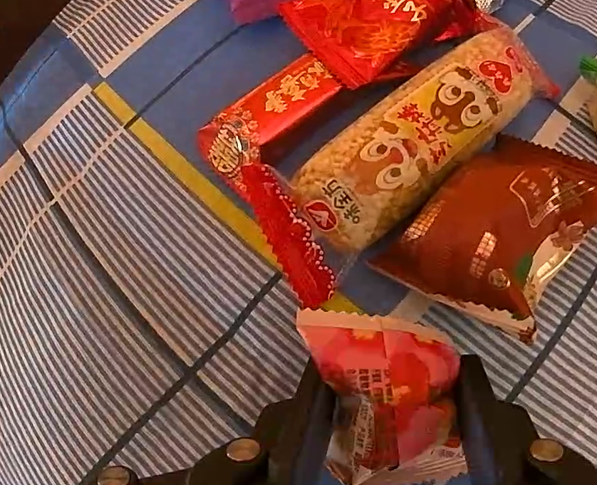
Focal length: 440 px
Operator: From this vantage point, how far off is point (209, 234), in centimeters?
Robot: Approximately 14.4 cm
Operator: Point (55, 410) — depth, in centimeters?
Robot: Approximately 13.4 cm
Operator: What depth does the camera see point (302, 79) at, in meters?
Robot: Approximately 0.140 m
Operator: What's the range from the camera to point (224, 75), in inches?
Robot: Approximately 6.6 in
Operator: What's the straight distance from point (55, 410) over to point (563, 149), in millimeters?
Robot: Approximately 205 mm
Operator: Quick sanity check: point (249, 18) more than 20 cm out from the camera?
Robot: No
